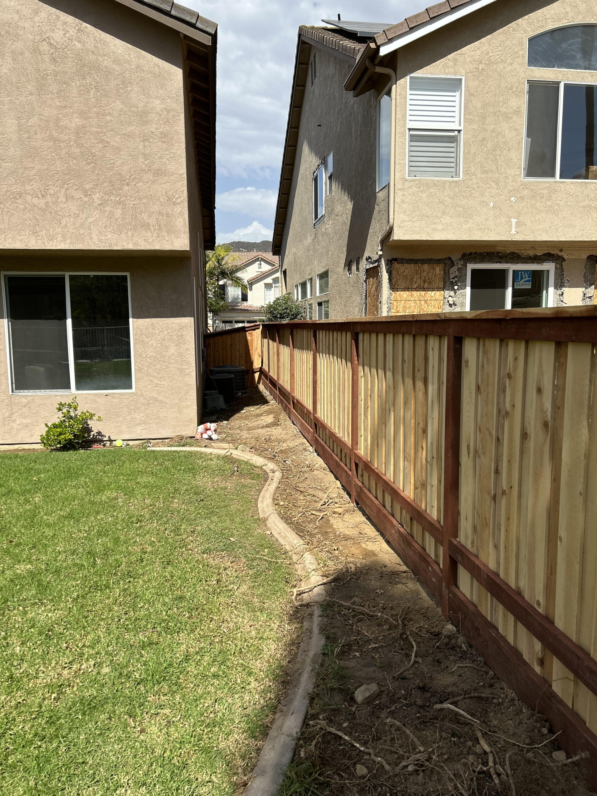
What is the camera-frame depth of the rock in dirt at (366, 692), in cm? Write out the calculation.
Edges: (355, 701), (378, 686)
Actual size across the line of sight ≈ 14.7 cm
Size in the image = √((378 - 355)² + (701 - 686)²) = 27 px
Focal length ≈ 520 px
Distance from the camera = focal length × actual size / size in the image = 520 × 14.7 / 27 = 283.1 cm
